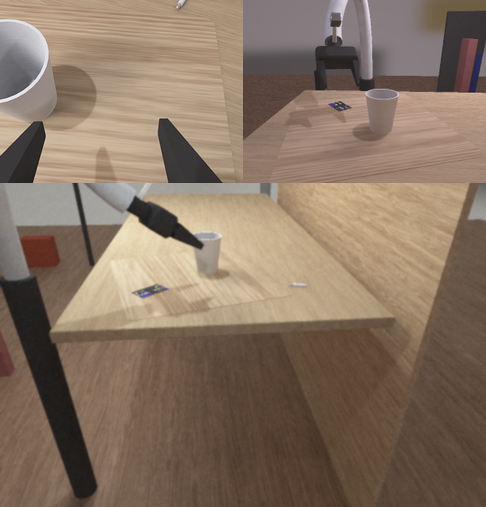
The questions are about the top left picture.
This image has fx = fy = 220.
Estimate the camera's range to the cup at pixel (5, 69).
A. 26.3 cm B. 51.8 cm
A. 26.3 cm
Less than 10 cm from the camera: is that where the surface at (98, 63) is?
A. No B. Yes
A. No
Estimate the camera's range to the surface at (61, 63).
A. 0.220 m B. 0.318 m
B. 0.318 m
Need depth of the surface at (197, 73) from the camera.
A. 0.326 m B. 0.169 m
A. 0.326 m
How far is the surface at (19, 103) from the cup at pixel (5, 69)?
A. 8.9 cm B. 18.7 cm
A. 8.9 cm
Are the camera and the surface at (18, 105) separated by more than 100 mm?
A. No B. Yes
B. Yes
